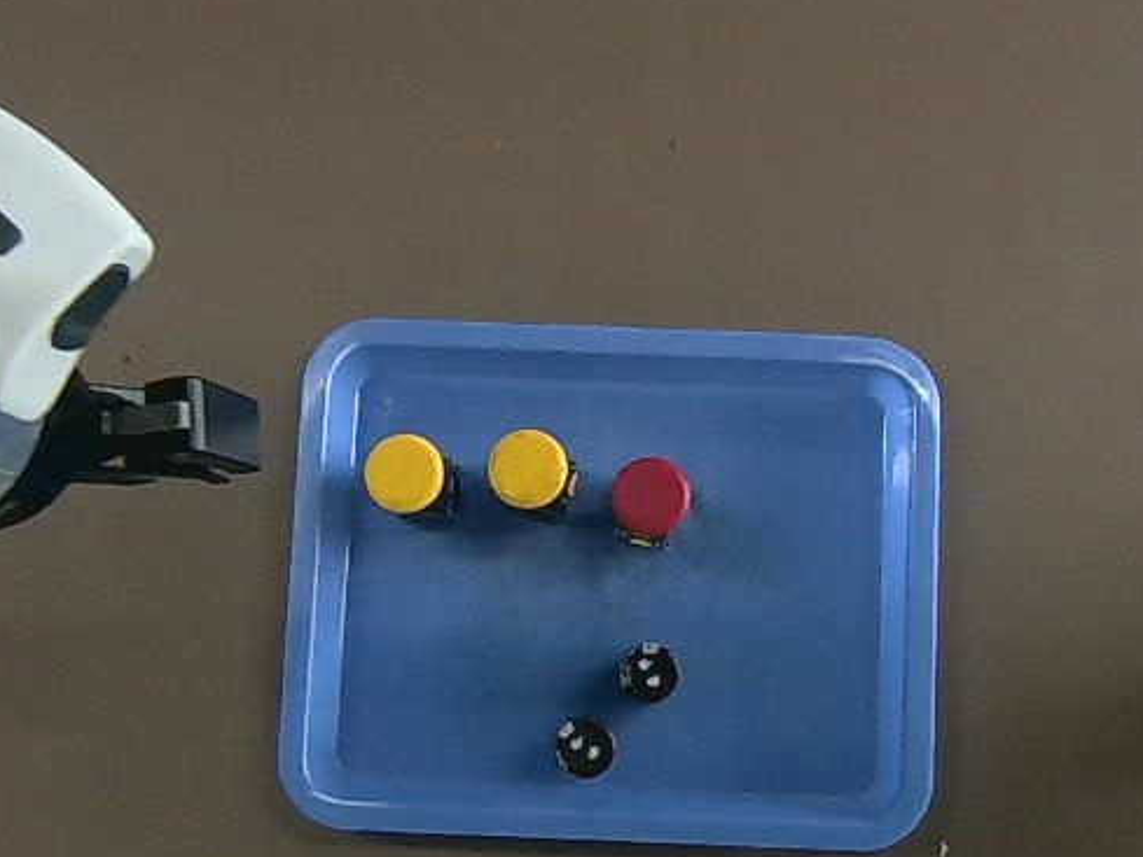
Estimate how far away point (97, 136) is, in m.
0.881
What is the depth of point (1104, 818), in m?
0.841
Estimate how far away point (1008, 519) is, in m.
0.852
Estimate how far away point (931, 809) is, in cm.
82.7
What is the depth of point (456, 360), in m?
0.852
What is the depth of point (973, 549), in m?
0.850
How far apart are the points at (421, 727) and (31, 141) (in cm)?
43.9
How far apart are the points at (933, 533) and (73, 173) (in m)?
0.495
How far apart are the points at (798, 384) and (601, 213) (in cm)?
14.5
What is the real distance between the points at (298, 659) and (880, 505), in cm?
31.5
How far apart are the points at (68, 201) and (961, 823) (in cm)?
56.3
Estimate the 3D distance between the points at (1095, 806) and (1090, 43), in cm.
41.7
